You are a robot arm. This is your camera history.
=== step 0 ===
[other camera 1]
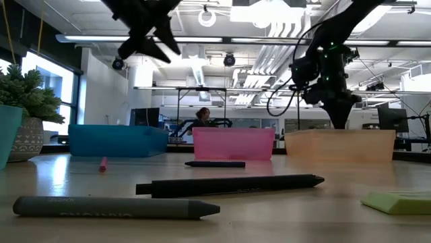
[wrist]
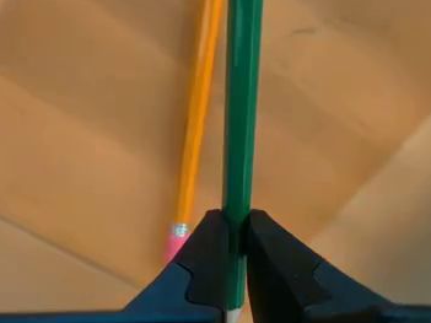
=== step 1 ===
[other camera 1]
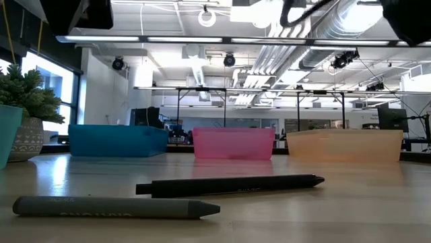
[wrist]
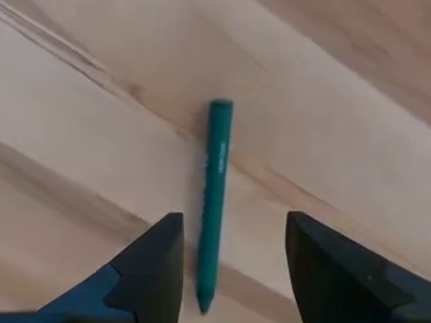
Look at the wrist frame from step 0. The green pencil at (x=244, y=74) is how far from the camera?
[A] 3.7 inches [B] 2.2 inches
A
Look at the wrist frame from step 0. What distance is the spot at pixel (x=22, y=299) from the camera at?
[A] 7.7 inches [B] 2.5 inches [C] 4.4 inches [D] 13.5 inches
A
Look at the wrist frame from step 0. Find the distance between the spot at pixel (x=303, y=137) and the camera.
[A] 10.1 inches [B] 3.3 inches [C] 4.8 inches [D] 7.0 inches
D
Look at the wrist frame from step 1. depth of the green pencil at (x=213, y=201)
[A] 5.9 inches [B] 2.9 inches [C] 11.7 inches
A
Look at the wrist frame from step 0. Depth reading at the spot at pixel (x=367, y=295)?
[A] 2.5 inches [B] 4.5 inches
A
